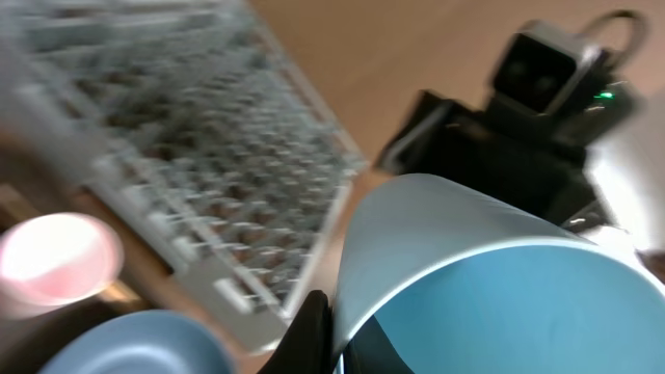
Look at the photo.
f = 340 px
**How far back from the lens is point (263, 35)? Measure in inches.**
28.9 inches.

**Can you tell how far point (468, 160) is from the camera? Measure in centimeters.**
23.1 centimeters.

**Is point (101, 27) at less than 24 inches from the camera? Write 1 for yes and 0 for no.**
1

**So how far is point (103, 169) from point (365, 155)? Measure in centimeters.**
72.8 centimeters.

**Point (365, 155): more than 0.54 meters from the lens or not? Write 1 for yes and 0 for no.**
1

